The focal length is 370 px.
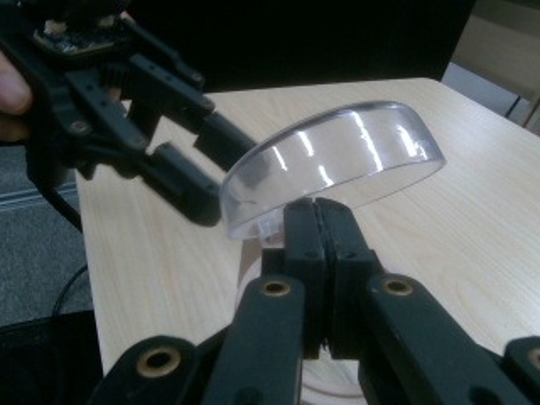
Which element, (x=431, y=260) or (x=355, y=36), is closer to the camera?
(x=431, y=260)

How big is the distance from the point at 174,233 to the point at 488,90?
1.741m

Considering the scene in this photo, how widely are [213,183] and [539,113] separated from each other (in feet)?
5.148

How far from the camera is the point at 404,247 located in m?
0.310

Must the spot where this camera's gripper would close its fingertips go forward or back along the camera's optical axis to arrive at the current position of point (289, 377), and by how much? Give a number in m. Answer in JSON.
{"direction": "back", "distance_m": 0.063}

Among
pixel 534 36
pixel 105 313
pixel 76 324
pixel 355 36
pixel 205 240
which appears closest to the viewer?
pixel 105 313

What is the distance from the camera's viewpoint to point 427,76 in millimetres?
1111

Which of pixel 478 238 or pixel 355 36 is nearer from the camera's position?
pixel 478 238

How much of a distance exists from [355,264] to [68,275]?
1.095 metres

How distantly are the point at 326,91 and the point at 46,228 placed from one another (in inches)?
38.71

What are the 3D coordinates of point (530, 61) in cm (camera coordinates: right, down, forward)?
(93.5, -50.6, 128.1)

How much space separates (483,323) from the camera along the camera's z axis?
0.260 metres

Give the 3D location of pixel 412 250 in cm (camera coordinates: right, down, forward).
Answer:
(12.1, 4.1, 30.8)

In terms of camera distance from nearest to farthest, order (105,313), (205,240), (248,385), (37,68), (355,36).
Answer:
(248,385), (37,68), (105,313), (205,240), (355,36)

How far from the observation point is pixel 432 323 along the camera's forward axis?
0.060 m

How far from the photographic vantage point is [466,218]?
349 mm

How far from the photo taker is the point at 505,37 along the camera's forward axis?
1319 millimetres

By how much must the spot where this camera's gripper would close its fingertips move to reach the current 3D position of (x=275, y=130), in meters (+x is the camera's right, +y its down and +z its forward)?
(-0.005, -0.092, 0.323)

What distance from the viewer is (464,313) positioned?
0.265 meters

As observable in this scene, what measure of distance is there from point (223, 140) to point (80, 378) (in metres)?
0.279

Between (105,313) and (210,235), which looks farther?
(210,235)

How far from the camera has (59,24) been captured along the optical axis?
0.565 ft

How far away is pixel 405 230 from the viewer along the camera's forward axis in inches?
12.87

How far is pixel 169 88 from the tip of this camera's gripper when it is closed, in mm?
128

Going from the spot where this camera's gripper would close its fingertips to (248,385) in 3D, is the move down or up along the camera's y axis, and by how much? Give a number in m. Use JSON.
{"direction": "down", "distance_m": 0.018}

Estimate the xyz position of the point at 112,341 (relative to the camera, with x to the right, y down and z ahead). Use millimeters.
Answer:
(-95, 84, 223)

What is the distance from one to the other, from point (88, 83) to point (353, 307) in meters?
0.152
